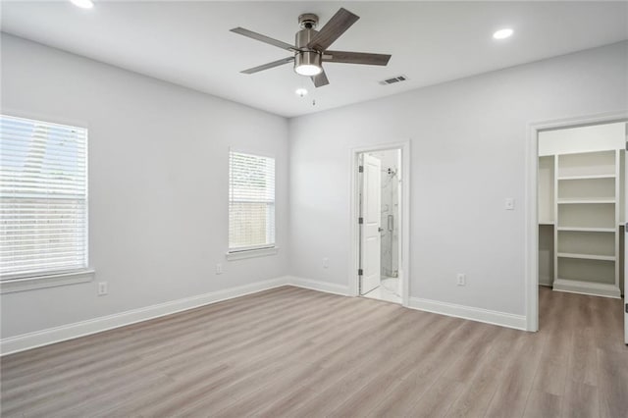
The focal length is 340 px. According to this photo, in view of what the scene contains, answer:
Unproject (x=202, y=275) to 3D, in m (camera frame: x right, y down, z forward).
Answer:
(-1.48, 0.88, 4.50)

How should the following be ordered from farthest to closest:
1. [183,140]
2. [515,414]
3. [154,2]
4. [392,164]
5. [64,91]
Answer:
1. [392,164]
2. [183,140]
3. [64,91]
4. [154,2]
5. [515,414]

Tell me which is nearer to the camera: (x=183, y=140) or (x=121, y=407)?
(x=121, y=407)

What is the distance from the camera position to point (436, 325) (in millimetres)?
3744

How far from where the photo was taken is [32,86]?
311 centimetres

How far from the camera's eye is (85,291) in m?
3.43

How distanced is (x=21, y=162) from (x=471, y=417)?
4122 millimetres

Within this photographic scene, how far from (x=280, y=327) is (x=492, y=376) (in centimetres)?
205

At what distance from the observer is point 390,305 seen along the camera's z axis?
14.7ft

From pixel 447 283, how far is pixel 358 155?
2158 mm

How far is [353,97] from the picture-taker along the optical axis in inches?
185

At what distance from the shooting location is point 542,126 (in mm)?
3508

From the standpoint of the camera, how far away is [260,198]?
5332 millimetres

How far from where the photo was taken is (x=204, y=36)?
3.04m

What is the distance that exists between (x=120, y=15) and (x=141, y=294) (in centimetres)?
282

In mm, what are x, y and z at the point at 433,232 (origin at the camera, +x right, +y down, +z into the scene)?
(1498, 290, 4246)

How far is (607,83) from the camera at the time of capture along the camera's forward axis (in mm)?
3195

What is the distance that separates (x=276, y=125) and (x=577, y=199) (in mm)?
4867

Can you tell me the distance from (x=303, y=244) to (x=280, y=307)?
141cm

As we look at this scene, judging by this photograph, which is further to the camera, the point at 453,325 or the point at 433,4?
the point at 453,325

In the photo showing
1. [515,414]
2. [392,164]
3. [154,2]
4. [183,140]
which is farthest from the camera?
[392,164]

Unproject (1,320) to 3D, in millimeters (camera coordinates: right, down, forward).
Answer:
(-2718, 969, 2939)

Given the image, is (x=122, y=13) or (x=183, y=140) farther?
(x=183, y=140)
